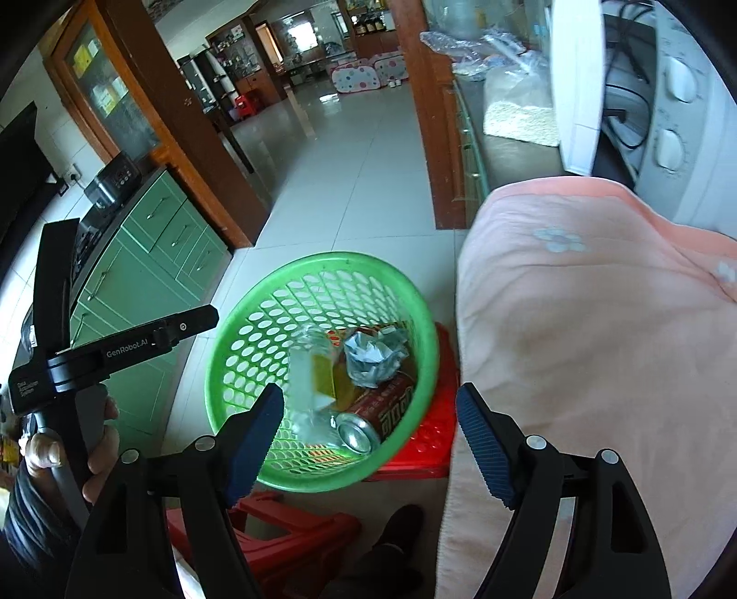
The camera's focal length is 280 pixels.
> Can you estimate how far the spot at pixel 610,369 is from the spot at pixel 342,125?
(1) 52.0 inches
(2) 102.8 inches
(2) 102.8 inches
> Can you estimate how far the spot at pixel 345,179 is from the spot at pixel 350,287?
(1) 59.3 inches
(2) 40.4 inches
(1) 59.3 inches
> Can you estimate how far the spot at pixel 360,195 is from the spot at pixel 559,163?
(1) 54.3 inches
(2) 26.2 inches
(1) 54.3 inches
> From the camera's point of view, is the spot at pixel 350,287 or the spot at pixel 385,552 farther away?
(1) the spot at pixel 350,287
(2) the spot at pixel 385,552
(2) the spot at pixel 385,552
> depth of the spot at pixel 342,125
(1) 82.8 inches
(2) 53.1 inches
(1) 82.8 inches
> which one is more distant the spot at pixel 559,163 or the spot at pixel 345,179
(1) the spot at pixel 345,179
(2) the spot at pixel 559,163
(1) the spot at pixel 345,179
